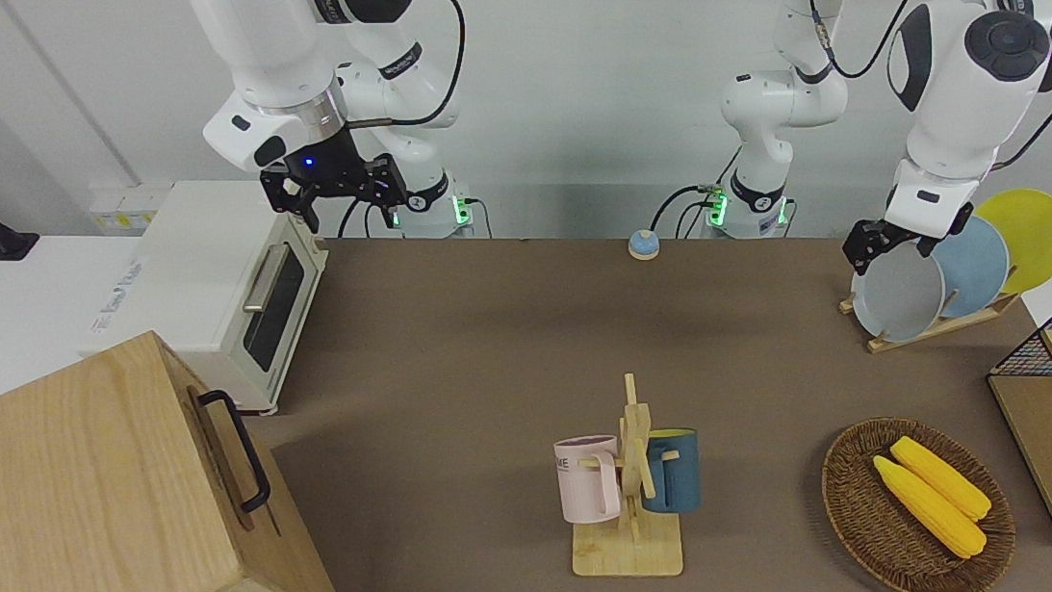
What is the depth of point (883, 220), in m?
0.736
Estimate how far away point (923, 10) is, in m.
0.593
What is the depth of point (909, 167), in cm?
63.8
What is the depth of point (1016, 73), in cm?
51.0
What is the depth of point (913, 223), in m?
0.629
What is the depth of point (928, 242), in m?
0.794
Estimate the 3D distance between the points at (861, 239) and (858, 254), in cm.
2.7
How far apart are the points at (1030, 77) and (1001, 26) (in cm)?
5.2
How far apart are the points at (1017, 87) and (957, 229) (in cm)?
28.1
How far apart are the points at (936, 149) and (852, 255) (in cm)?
19.2
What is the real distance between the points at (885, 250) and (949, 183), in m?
0.145
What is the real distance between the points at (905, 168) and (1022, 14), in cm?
16.1
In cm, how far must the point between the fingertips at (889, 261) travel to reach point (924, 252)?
4.5
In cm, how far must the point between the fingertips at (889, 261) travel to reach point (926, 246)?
4.8
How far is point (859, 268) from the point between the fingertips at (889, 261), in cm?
5.6
